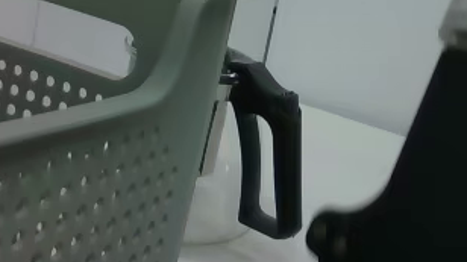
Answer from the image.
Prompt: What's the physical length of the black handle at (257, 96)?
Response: 109 mm.

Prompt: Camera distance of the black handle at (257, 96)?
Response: 559 mm.

